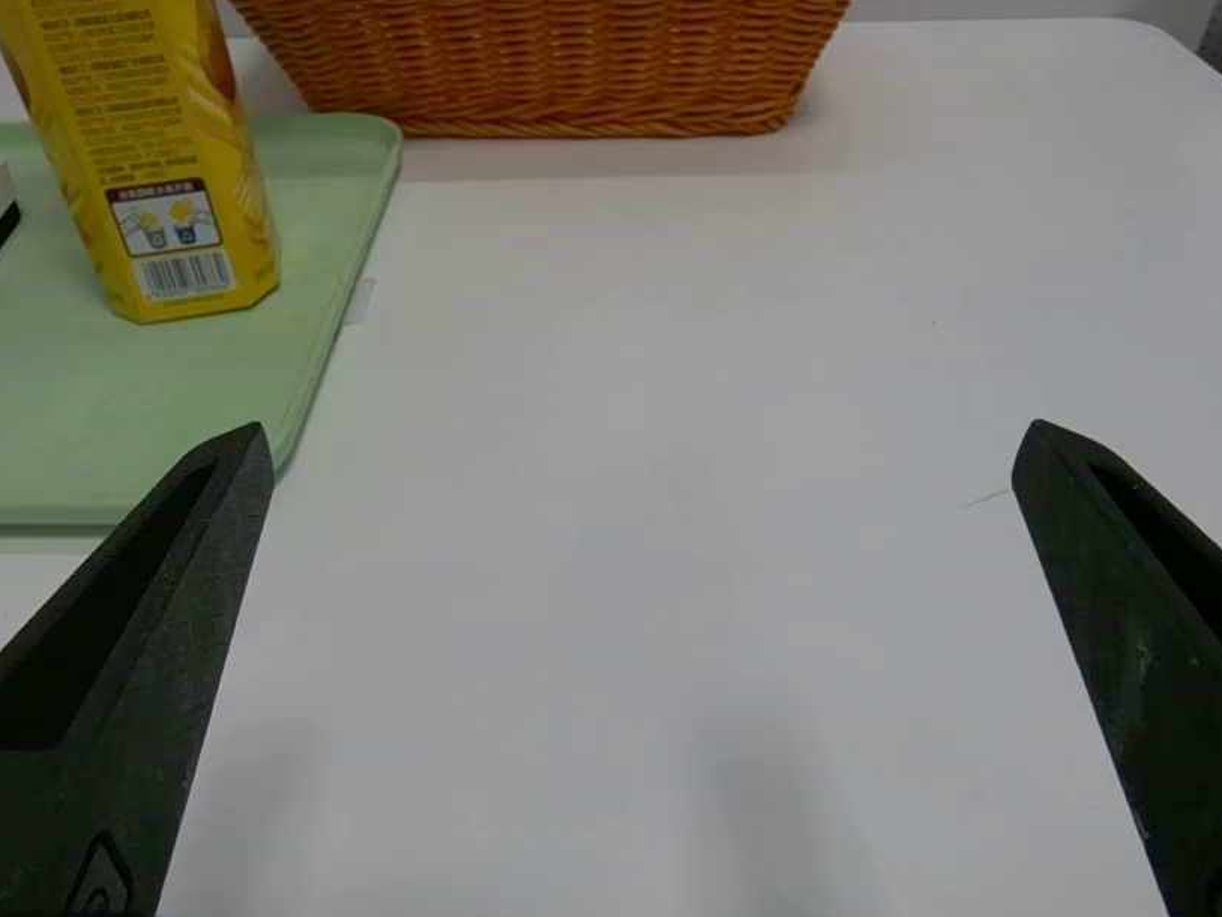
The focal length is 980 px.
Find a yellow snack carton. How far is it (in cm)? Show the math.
Location: (120, 116)
Endpoints: (42, 144), (236, 95)
Size in pixels = √((236 - 42)² + (144 - 95)²) = 200 px
Actual size ≈ 6.0 cm
Distance = focal length · actual size / size in pixels = 980 · 6.0 / 200 = 29.4 cm
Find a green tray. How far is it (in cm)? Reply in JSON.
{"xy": [9, 429], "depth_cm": 30.0}
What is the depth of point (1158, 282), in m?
0.341
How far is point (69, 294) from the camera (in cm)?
35.6
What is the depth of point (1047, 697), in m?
0.216
